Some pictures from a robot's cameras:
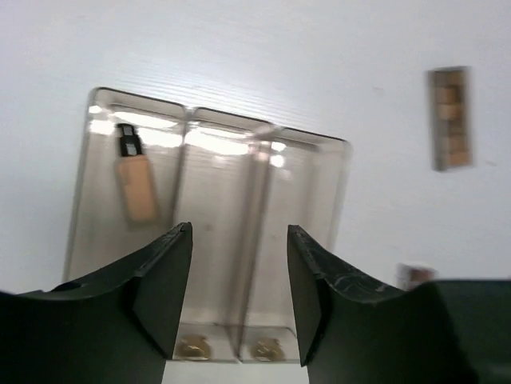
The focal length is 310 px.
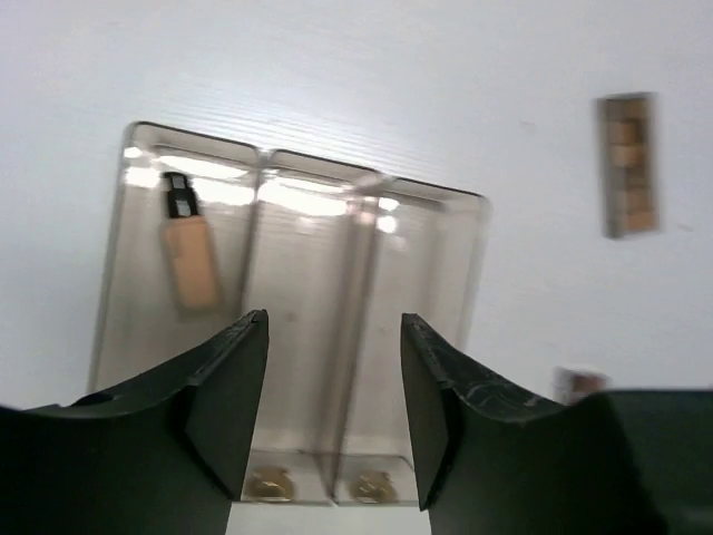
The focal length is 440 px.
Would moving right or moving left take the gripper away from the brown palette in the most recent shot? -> Left.
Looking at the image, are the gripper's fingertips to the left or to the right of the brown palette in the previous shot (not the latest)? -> Left.
